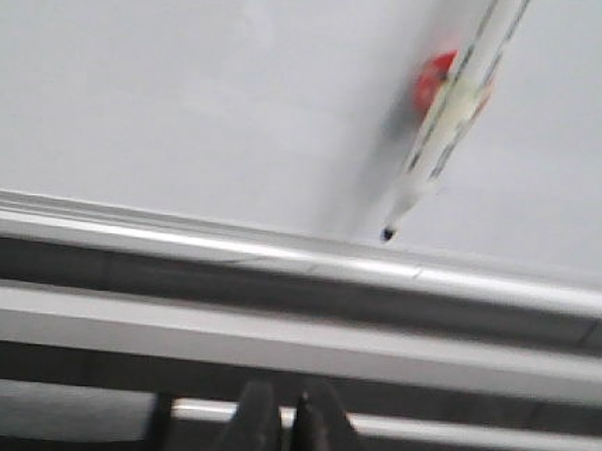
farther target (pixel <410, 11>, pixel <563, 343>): pixel <563, 343>
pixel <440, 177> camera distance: 29.4 centimeters
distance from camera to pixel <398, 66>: 26.5 centimeters
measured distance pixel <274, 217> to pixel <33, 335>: 11.8 centimeters
